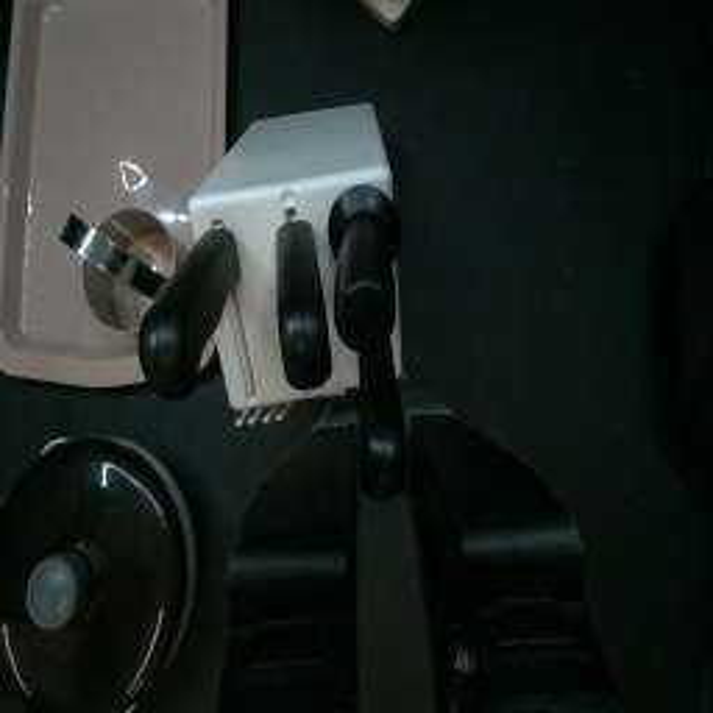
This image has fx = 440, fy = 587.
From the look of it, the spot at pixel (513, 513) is 0.07 metres from the camera.
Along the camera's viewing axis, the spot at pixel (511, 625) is 0.07 metres out.
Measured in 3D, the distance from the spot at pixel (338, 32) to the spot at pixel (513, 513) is 0.29 metres.
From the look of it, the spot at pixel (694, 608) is 0.25 metres from the camera.
